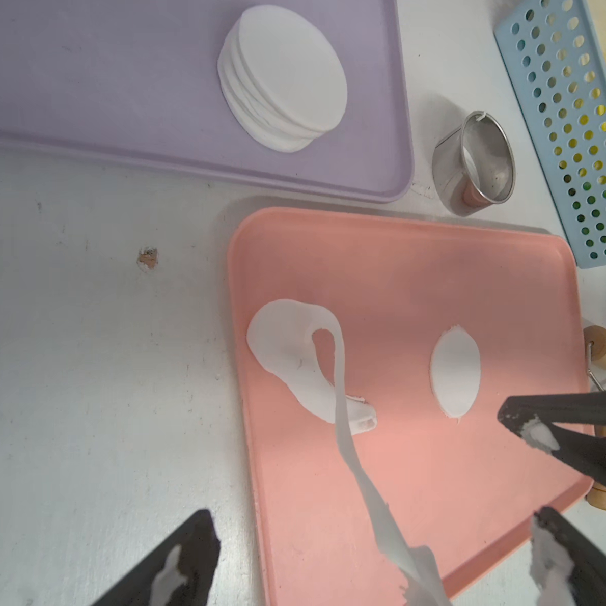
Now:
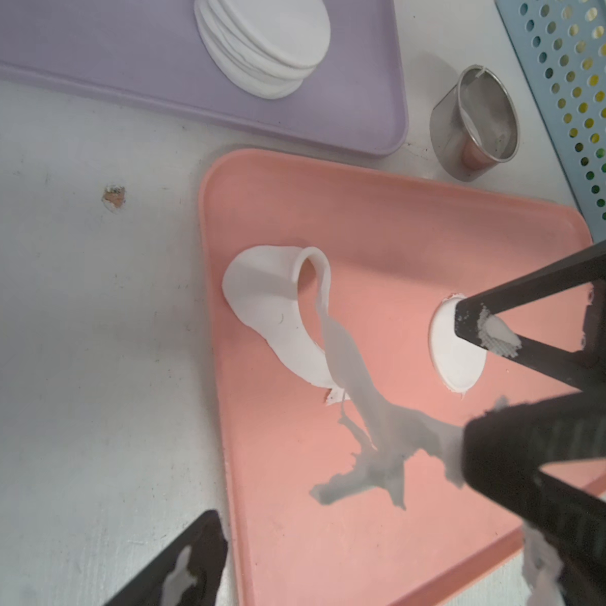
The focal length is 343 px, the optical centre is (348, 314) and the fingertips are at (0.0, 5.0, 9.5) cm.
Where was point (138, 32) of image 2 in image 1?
[165, 94]
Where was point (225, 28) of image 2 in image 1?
[251, 96]
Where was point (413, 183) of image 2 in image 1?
[417, 225]
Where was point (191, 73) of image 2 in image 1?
[214, 131]
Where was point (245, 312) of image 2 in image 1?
[267, 360]
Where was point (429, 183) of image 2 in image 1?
[431, 224]
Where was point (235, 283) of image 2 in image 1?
[258, 334]
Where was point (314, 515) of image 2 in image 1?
[329, 538]
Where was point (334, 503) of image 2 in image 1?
[347, 528]
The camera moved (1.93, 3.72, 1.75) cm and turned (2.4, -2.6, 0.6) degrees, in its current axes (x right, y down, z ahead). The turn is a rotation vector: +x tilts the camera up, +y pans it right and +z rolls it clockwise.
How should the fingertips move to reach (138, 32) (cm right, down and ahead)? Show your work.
Match in image 1: (165, 94)
Lens distortion: small
Without the rotation = (165, 94) rotated by (-2.4, 2.6, -0.6) degrees = (187, 120)
Shift in y = 120 − 32 = 88 px
Pixels from centre = 120 − 314 = -194 px
Depth = (focal length × move down − pixels from centre × move ahead) ÷ shift = (343 × 3.72 − (-194) × 1.75) ÷ 88 = (1275.96 − (-339.5)) ÷ 88 = 1615.46 ÷ 88 = 18.4 cm
Right of the camera ≈ -11.4 cm
Down from the camera ≈ -14.3 cm
From the fingertips = (right, down, depth) − fingertips = (-11.4, -14.3, 18.4) − (0.0, 5.0, 9.5) = (-11.4, -19.3, 8.9) cm
Is that point where the fingertips would close? no
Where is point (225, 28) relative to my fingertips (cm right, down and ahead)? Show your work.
Match in image 1: (251, 96)
Lens distortion: small
Without the rotation = (251, 96) rotated by (-2.4, 2.6, -0.6) degrees = (268, 119)
Shift in y = 119 − 28 = 91 px
Pixels from centre = 119 − 314 = -195 px
Depth = (focal length × move down − pixels from centre × move ahead) ÷ shift = (343 × 3.72 − (-195) × 1.75) ÷ 91 = (1275.96 − (-341.25)) ÷ 91 = 1617.21 ÷ 91 = 17.8 cm
Right of the camera ≈ -6.4 cm
Down from the camera ≈ -14.0 cm
From the fingertips = (right, down, depth) − fingertips = (-6.4, -14.0, 17.8) − (0.0, 5.0, 9.5) = (-6.4, -19.0, 8.3) cm
Is that point where the fingertips would close? no
